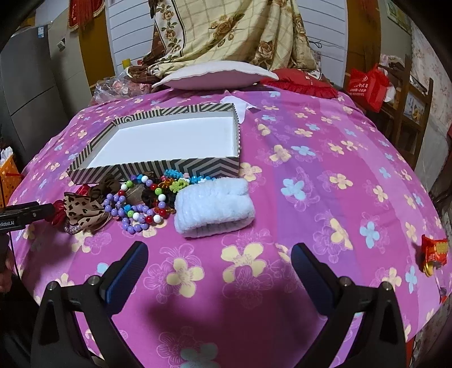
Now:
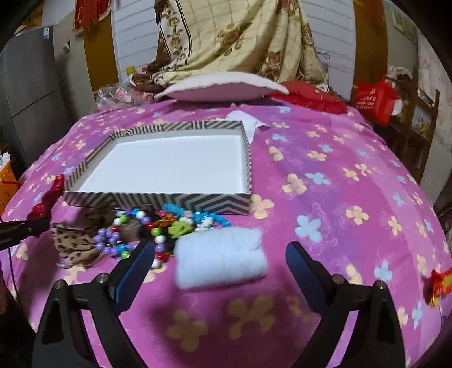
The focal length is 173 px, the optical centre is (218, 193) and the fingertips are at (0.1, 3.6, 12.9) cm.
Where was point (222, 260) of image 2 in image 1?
[214, 202]
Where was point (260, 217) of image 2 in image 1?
[249, 180]
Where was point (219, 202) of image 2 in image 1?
[213, 166]
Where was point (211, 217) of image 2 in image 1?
[206, 178]
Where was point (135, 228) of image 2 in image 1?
[140, 191]
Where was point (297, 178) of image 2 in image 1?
[283, 148]
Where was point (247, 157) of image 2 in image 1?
[237, 131]
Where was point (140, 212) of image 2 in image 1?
[144, 176]
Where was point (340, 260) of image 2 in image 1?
[324, 214]
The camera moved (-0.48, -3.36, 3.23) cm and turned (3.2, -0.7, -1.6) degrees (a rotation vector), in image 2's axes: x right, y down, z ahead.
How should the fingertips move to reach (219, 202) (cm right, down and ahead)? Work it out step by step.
Match in image 1: (213, 166)
Lens distortion: small
With the camera's turn undone = (213, 166) rotated by (-3.2, 0.7, 1.6) degrees = (216, 176)
Parallax in y = 176 - 202 = -26 px
Pixels from centre = 176 - 193 = -17 px
Depth = (focal length × move down - pixels from centre × move ahead) / parallax = (173 × (-3.36) - (-17) × 3.23) / (-26) = (-581.28 - (-54.91)) / (-26) = -526.37 / (-26) = 20.2 cm
Right of the camera = (x - centre x) × depth / focal length = (219 - 218) × 20.2 / 173 = 0.1 cm
Down from the camera = (y - centre y) × depth / focal length = (202 - 193) × 20.2 / 173 = 1.1 cm
Offset = (right, down, depth) - fingertips = (0.1, 1.1, 20.2) - (0.1, 3.6, 12.9) = (0.0, -2.5, 7.3) cm
Would the fingertips close on that exact spot? no
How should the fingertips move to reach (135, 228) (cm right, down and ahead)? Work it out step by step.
Match in image 1: (140, 191)
Lens distortion: too large to triangulate
Depth ≈ 17.9 cm
Right of the camera ≈ -9.5 cm
Down from the camera ≈ 4.0 cm
Offset = (right, down, depth) - fingertips = (-9.5, 4.0, 17.9) - (0.1, 3.6, 12.9) = (-9.6, 0.4, 5.0) cm
Would the fingertips close on that exact spot? no
